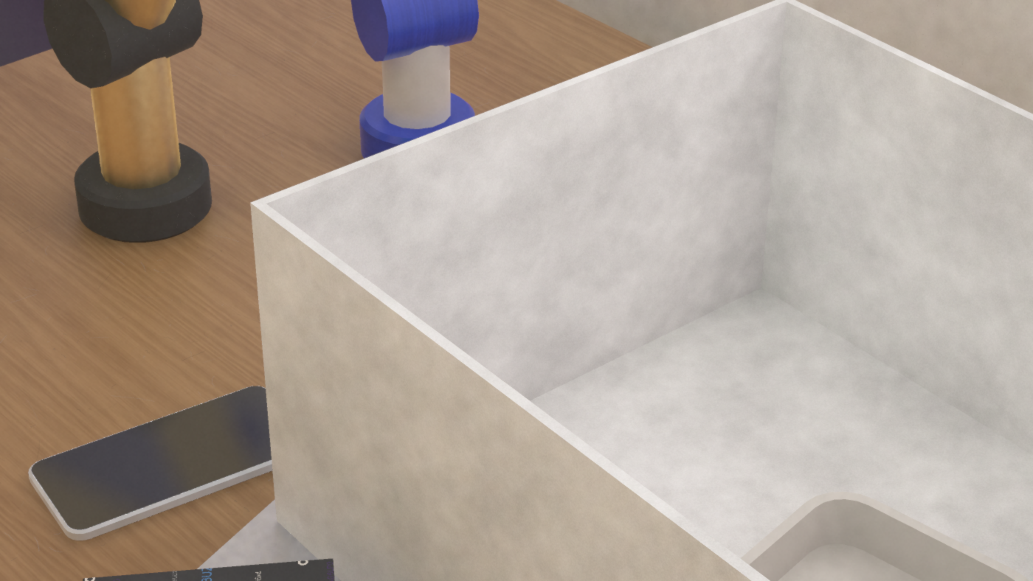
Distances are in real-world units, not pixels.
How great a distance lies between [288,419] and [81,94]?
594 mm

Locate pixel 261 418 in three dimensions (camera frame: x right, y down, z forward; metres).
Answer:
(-0.159, 0.080, 1.245)

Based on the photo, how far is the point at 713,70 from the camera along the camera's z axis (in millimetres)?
1238

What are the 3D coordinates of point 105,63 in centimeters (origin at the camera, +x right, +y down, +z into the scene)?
(-27.7, -15.3, 134.2)

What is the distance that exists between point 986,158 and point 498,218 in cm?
28.8

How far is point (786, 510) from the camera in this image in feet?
3.872

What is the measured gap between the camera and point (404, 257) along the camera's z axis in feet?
3.728

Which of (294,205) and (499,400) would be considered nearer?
(499,400)

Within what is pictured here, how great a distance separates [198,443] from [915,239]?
460 mm

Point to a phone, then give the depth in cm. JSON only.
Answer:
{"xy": [156, 464], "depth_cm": 120.7}

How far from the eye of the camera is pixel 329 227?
108.8 centimetres

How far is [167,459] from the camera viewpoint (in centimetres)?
121.1

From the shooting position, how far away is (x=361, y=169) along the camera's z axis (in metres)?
1.084

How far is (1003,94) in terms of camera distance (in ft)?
4.853

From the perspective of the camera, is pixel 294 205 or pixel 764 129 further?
pixel 764 129

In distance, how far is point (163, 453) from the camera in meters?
1.216

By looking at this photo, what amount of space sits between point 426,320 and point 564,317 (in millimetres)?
115

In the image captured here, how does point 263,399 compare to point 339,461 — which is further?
point 263,399
